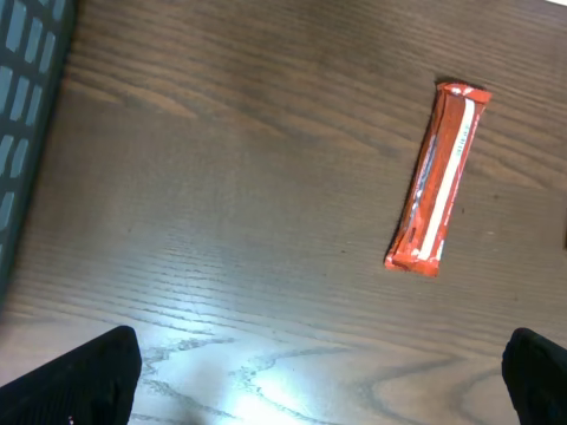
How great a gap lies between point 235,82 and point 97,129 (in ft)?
0.385

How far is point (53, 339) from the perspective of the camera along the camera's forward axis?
0.326 meters

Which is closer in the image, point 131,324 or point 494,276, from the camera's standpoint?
point 131,324

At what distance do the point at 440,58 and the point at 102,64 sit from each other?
0.294 meters

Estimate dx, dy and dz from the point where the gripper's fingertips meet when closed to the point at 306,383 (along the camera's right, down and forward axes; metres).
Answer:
(0.014, 0.123, 0.257)

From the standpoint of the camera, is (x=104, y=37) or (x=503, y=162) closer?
(x=104, y=37)

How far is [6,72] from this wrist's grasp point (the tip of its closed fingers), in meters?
0.250

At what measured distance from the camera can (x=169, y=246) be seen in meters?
0.332

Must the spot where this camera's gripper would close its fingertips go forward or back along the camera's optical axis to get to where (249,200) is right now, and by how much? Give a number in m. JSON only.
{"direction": "forward", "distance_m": 0.242}

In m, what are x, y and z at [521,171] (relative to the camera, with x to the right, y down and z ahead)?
(0.240, -0.041, 0.365)

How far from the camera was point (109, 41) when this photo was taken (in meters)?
0.318

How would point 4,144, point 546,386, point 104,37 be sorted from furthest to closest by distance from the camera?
point 104,37 > point 4,144 > point 546,386

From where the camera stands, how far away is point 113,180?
1.065 ft

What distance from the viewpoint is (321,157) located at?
342 mm

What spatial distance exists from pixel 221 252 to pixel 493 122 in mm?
287

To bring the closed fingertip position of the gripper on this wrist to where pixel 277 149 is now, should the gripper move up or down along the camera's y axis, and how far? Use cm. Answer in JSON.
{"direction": "up", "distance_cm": 8.9}

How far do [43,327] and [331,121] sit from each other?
294 mm

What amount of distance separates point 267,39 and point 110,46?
12.6 cm

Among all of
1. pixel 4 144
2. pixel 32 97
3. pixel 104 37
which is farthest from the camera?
pixel 104 37

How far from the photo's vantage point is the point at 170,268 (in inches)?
13.12

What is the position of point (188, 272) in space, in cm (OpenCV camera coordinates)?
(-8.0, 5.1, 33.5)

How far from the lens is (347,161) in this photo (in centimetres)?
34.5

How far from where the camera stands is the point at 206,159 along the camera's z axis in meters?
0.331

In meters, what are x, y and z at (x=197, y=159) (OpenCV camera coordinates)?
(-0.071, -0.044, 0.331)

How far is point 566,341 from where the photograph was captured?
0.379m

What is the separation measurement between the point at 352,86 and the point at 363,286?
0.600ft

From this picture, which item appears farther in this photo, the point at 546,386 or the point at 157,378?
the point at 157,378
